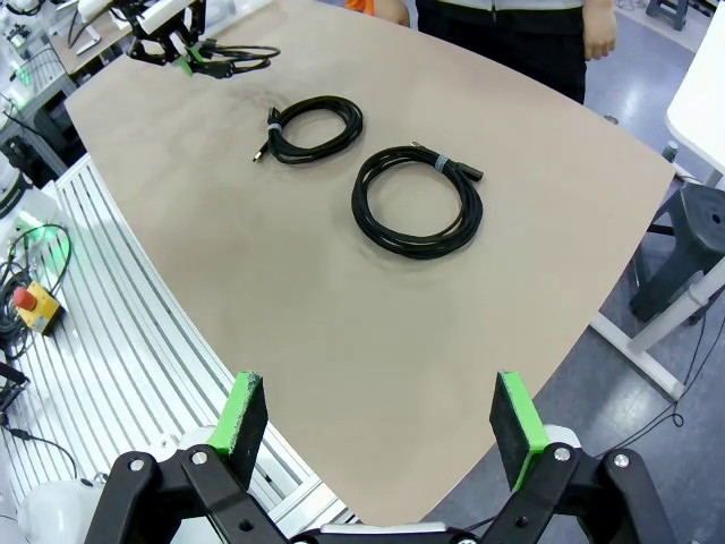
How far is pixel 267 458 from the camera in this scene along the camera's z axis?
0.495 metres

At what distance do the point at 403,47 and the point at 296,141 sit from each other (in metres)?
0.281

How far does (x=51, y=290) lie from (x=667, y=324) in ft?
4.990

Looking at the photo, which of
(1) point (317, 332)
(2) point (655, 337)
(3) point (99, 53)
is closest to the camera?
(1) point (317, 332)

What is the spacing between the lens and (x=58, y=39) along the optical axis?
172.6cm

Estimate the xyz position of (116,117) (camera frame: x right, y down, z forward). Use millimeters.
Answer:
(-511, -333, 683)

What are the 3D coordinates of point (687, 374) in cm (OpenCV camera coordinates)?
(112.8, 33.2, 108.7)

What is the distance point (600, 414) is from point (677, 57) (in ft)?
8.675

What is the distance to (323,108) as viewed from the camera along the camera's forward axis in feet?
1.880

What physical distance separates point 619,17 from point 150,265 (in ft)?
11.462

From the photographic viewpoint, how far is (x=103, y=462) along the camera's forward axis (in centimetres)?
50.6

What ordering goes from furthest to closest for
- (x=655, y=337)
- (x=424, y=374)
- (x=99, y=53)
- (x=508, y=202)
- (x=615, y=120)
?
1. (x=615, y=120)
2. (x=99, y=53)
3. (x=655, y=337)
4. (x=508, y=202)
5. (x=424, y=374)

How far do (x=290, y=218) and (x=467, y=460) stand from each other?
1.086 feet

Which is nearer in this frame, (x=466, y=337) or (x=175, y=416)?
(x=466, y=337)

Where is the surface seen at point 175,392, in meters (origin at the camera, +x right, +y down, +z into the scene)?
(-0.284, 0.169, 0.551)

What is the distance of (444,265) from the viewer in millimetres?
425

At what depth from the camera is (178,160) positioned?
57.2cm

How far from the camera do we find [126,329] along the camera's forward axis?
2.018ft

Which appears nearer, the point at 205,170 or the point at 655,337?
the point at 205,170

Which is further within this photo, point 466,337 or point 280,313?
point 280,313

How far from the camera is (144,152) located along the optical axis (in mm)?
600

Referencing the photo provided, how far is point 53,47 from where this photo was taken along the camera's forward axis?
5.414ft

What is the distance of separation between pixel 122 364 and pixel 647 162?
858mm
